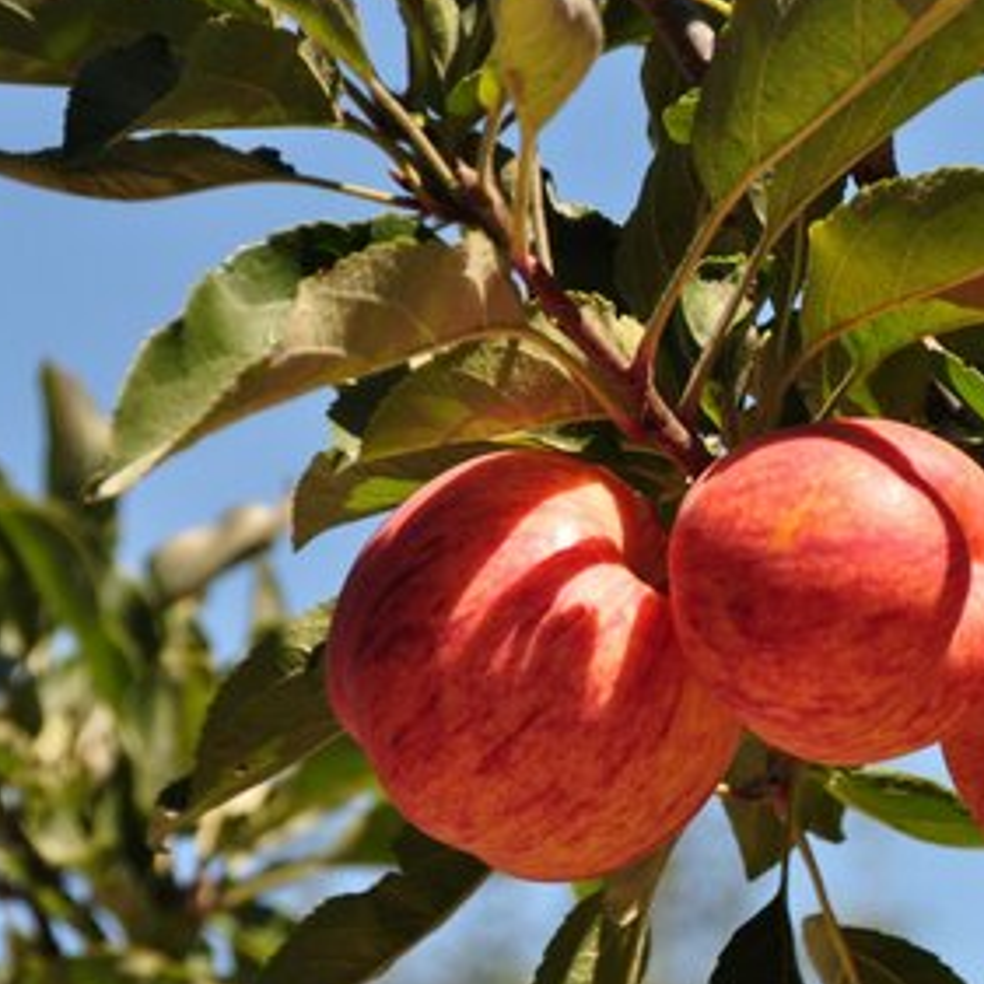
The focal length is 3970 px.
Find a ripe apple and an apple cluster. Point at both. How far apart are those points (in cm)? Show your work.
Ripe apple: at (527, 670), depth ≈ 68.2 cm
Apple cluster: at (971, 649), depth ≈ 67.5 cm
Offset in the image plane ≈ 7.7 cm
Depth offset = 68.2 − 67.5 = 0.7 cm
Straight-line distance = √(offset in the image plane² + depth offset²) = √(7.7² + 0.7²) = 7.7 cm
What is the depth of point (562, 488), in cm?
71.0
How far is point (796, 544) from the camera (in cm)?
65.8
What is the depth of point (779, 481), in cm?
66.6
